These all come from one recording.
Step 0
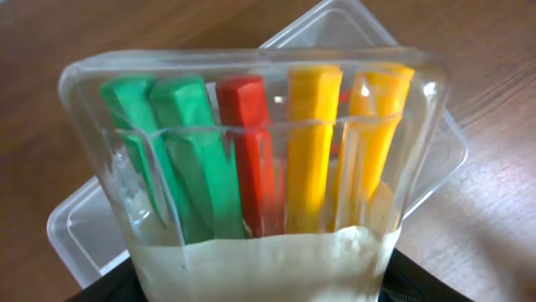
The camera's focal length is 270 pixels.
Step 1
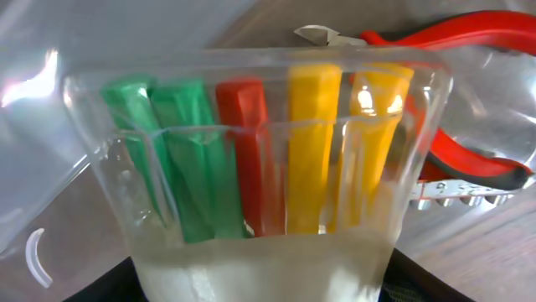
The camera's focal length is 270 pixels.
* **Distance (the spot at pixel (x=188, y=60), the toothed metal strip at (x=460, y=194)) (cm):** 14.9
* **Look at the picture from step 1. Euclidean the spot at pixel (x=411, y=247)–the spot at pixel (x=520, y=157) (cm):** 7.3
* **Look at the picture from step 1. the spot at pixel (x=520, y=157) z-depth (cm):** 13.9
